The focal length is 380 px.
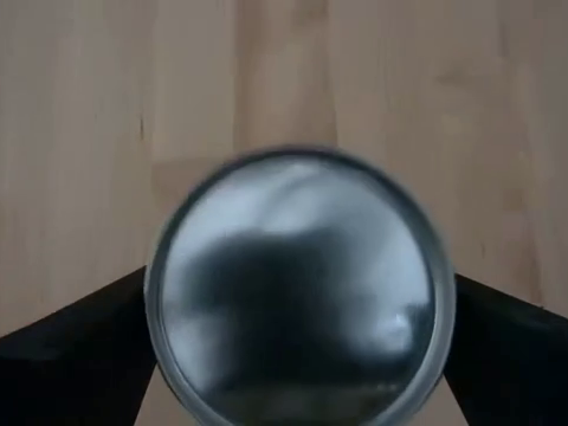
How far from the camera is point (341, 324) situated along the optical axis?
0.08m

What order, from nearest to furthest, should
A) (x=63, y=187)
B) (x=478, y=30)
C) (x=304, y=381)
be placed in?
(x=304, y=381) → (x=63, y=187) → (x=478, y=30)

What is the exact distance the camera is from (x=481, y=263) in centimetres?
18.7

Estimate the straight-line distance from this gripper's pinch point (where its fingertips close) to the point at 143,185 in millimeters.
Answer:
109

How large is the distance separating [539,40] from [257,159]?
20.9cm

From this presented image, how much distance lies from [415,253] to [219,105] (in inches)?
5.59

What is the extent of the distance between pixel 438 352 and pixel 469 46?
0.19m

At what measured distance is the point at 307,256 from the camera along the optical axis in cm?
8.0

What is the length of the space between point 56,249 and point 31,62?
9.9 centimetres

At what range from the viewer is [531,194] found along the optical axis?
19.5cm

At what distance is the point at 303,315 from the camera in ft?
0.26

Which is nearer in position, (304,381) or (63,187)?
(304,381)

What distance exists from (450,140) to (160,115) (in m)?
0.15

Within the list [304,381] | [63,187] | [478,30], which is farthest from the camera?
[478,30]

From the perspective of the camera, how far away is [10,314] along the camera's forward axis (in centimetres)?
16.8

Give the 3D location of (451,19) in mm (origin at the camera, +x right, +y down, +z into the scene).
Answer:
(90, -104, 210)

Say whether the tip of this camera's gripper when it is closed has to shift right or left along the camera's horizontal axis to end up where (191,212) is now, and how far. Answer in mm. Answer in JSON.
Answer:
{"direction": "left", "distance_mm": 24}

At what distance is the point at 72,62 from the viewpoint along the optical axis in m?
0.19

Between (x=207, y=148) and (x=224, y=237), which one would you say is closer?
(x=224, y=237)

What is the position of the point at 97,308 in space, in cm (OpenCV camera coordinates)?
(-3.5, 1.8, 7.1)

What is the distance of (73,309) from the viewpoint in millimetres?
70

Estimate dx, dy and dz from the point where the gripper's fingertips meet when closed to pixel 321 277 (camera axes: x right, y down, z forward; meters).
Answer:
(0.003, -0.007, -0.031)

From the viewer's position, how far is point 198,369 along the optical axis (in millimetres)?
75

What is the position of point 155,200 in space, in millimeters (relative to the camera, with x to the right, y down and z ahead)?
(-62, -6, 182)

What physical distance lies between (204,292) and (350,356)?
0.03 metres

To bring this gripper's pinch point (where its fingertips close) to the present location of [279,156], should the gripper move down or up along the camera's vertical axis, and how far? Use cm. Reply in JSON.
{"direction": "up", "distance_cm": 3.2}

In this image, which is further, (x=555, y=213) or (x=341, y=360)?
(x=555, y=213)
